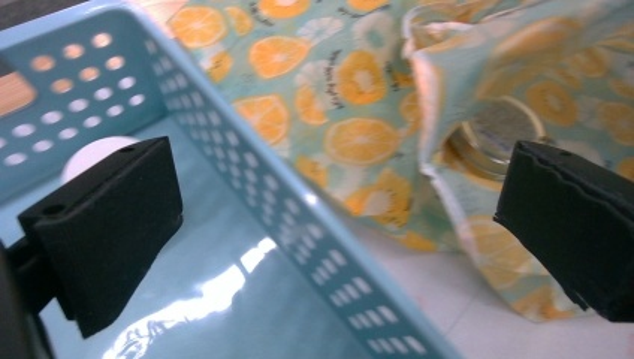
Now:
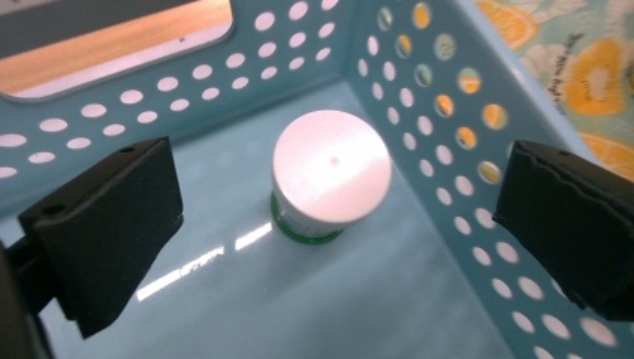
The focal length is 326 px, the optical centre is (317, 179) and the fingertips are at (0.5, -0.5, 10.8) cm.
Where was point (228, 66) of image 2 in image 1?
[46, 123]
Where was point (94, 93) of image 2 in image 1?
out of view
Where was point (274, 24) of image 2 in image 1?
[73, 86]
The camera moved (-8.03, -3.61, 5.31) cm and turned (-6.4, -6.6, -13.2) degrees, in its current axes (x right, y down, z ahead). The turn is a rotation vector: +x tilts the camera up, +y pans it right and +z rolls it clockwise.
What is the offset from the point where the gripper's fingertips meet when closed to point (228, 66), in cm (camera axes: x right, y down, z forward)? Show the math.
Same point in image 1: (46, 123)
Lens distortion: small
Without the rotation = (46, 123) rotated by (6.4, 6.6, 13.2) degrees = (118, 37)
Parallax in x = 118 − 228 = -110 px
Pixels from centre = 118 − 317 = -199 px
Depth = (focal length × move right − pixels from centre × move ahead) / parallax = (326 × (-8.03) − (-199) × 5.31) / (-110) = (-2617.78 − (-1056.69)) / (-110) = -1561.09 / (-110) = 14.2 cm
Right of the camera = (x − centre x) × depth / focal length = (228 − 317) × 14.2 / 326 = -3.9 cm
Down from the camera = (y − centre y) × depth / focal length = (66 − 179) × 14.2 / 326 = -4.9 cm
From the fingertips = (right, down, depth) − fingertips = (-3.9, -4.9, 14.2) − (0.5, -0.5, 10.8) = (-4.4, -4.4, 3.4) cm
If I closed now, would that point be between the fingertips? no
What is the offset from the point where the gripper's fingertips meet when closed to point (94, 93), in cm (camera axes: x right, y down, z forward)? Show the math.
Same point in image 1: out of view, so can't triangulate
Depth ≈ 12.1 cm
Right of the camera = (x − centre x) × depth / focal length = (94 − 317) × 12.1 / 326 = -8.3 cm
Down from the camera = (y − centre y) × depth / focal length = (93 − 179) × 12.1 / 326 = -3.2 cm
From the fingertips = (right, down, depth) − fingertips = (-8.3, -3.2, 12.1) − (0.5, -0.5, 10.8) = (-8.8, -2.7, 1.3) cm
If I closed now, would that point be between the fingertips? no
